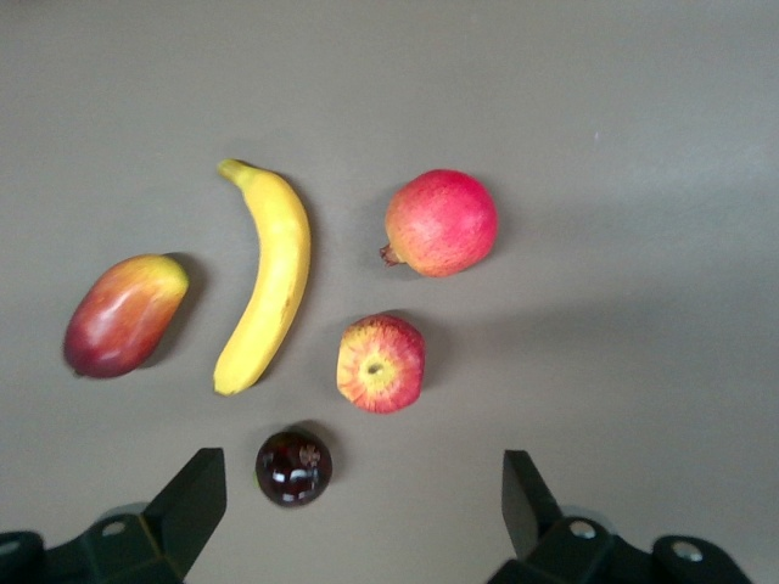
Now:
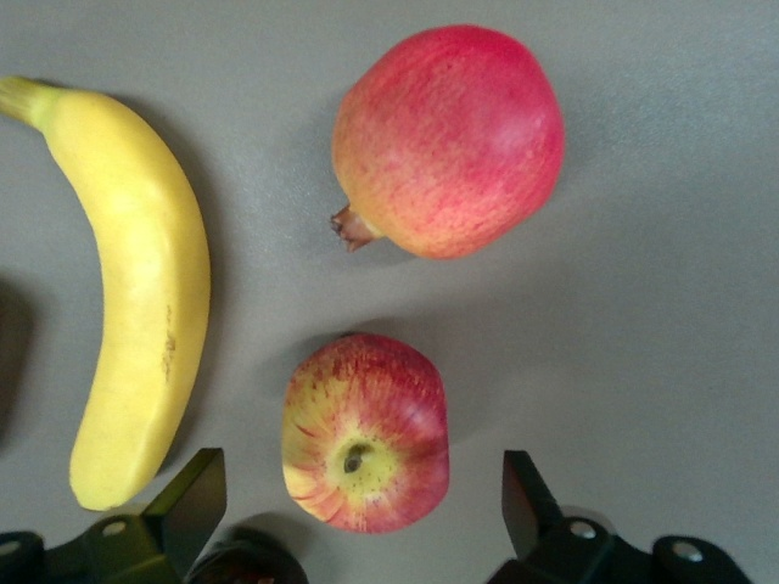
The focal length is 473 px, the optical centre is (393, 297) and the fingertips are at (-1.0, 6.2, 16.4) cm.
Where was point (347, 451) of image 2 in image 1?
[370, 365]
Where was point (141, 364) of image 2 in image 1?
[270, 310]
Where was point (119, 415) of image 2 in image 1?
[253, 336]
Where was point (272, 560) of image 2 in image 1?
[314, 441]
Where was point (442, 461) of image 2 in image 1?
[417, 376]
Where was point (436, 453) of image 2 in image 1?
[414, 370]
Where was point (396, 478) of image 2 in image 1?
[393, 381]
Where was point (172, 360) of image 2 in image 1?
[285, 311]
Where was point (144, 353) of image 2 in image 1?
[273, 304]
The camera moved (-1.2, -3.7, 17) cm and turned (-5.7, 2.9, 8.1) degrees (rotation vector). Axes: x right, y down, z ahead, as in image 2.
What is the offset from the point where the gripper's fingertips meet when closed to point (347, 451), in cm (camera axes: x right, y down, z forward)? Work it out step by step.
In image 1: (370, 365)
Lens distortion: small
Corrected for the turn = (370, 365) rotated by (5.7, -2.9, -8.1) degrees = (353, 322)
Parallax in y = 322 - 451 = -129 px
Pixels from centre = 322 - 297 = 25 px
Depth = (focal length · move down - pixels from centre · move ahead) / parallax = (473 · (-3.7) - 25 · 17) / (-129) = (-1750.1 - 425) / (-129) = -2175.1 / (-129) = 16.9 cm
Right of the camera = (x - centre x) · depth / focal length = (347 - 393) · 16.9 / 473 = -1.6 cm
Down from the camera = (y - centre y) · depth / focal length = (451 - 297) · 16.9 / 473 = 5.5 cm
From the fingertips = (right, down, depth) - fingertips = (-1.6, 5.5, 16.9) - (-1.0, 6.2, 16.4) = (-0.6, -0.7, 0.5) cm
Would the fingertips close on that exact spot? maybe
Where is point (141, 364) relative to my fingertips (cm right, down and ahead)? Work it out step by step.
In image 1: (270, 310)
Lens distortion: small
Corrected for the turn = (270, 310) rotated by (5.7, -2.9, -8.1) degrees = (244, 282)
Parallax in x = 244 - 141 = 103 px
Pixels from centre = 244 - 393 = -149 px
Depth = (focal length · move right - pixels from centre · move ahead) / parallax = (473 · (-1.2) - (-149) · 17) / 103 = (-567.6 - (-2533)) / 103 = 1965.4 / 103 = 19.1 cm
Right of the camera = (x - centre x) · depth / focal length = (141 - 393) · 19.1 / 473 = -10.2 cm
Down from the camera = (y - centre y) · depth / focal length = (364 - 297) · 19.1 / 473 = 2.7 cm
From the fingertips = (right, down, depth) - fingertips = (-10.2, 2.7, 19.1) - (-1.0, 6.2, 16.4) = (-9.2, -3.5, 2.7) cm
Would the fingertips close on that exact spot? no
